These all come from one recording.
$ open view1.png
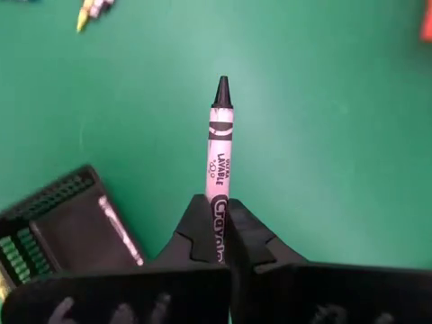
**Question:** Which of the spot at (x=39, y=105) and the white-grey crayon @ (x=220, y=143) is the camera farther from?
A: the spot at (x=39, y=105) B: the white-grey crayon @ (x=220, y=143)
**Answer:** A

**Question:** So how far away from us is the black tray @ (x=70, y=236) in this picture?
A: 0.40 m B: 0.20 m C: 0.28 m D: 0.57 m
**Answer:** C

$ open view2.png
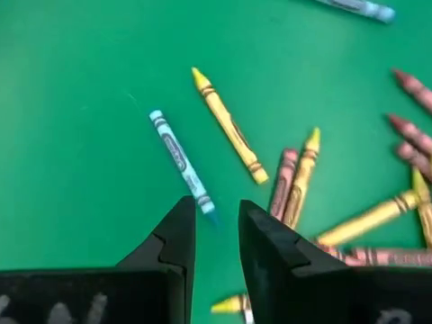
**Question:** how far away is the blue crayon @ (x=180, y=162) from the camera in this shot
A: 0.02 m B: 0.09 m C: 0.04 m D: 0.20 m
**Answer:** D

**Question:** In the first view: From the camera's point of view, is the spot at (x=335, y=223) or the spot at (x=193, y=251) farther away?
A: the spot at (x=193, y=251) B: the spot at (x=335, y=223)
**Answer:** B

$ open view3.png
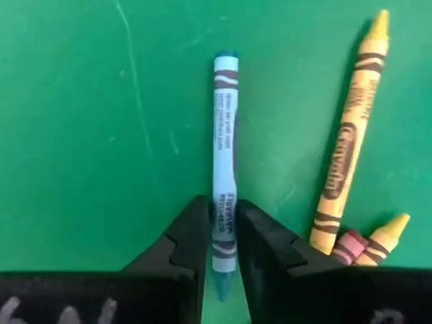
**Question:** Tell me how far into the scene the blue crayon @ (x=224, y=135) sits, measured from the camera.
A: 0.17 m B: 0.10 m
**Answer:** B

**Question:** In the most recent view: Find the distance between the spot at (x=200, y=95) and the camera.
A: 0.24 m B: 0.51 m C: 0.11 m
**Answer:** C

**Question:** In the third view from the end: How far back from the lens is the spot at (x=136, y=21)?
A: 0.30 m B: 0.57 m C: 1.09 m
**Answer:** A

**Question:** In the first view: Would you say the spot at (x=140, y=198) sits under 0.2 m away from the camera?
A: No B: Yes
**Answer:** A

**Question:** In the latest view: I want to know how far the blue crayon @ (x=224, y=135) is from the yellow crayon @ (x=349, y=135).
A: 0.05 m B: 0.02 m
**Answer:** A

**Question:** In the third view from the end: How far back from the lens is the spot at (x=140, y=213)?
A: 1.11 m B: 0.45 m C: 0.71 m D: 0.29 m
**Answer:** D

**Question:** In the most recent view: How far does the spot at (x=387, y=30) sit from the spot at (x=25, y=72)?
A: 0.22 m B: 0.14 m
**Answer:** B

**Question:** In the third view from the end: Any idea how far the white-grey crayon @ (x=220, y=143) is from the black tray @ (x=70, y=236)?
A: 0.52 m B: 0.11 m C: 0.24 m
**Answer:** C

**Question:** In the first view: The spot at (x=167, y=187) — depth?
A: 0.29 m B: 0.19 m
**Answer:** A

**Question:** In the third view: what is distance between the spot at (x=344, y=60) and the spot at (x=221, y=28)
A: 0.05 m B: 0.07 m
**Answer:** A

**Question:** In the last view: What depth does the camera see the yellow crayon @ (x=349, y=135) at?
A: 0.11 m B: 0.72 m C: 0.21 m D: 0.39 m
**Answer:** A

